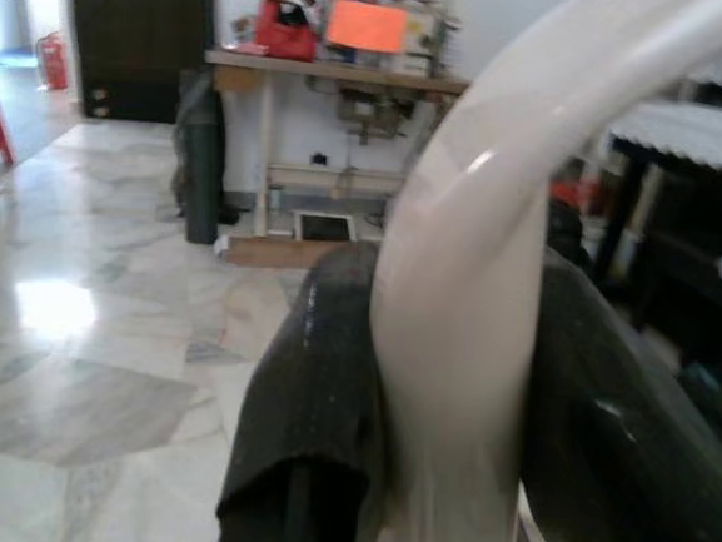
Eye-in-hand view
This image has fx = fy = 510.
The real-world distance between pixel (459, 497) and pixel (127, 490) is approximately one hundred four centimetres.
The estimated distance from pixel (661, 8) to pixel (168, 512) is one hundred three centimetres.
Ranking pixel (487, 540) and pixel (127, 490) by depth, the farther comes out as pixel (127, 490).
